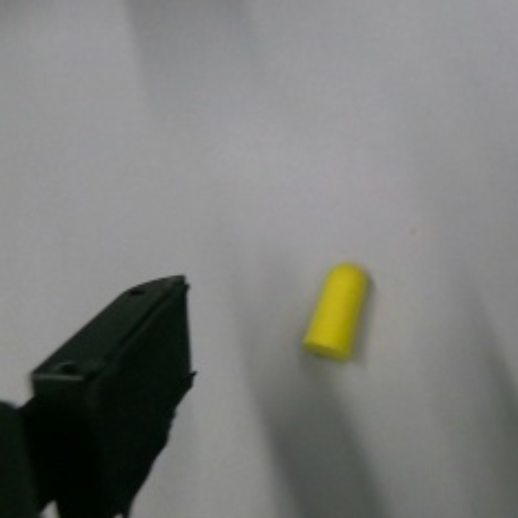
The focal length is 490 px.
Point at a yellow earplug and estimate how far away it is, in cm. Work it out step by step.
Location: (332, 330)
Edges: (324, 356), (348, 263)
Span in the image = √((348 − 324)² + (356 − 263)²) = 96 px
Actual span ≈ 2.5 cm
Distance from the camera = focal length × actual span ÷ span in the image = 490 × 2.5 ÷ 96 = 12.8 cm
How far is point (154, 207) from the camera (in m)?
0.15
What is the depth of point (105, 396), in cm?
6.0
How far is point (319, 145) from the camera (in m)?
0.15
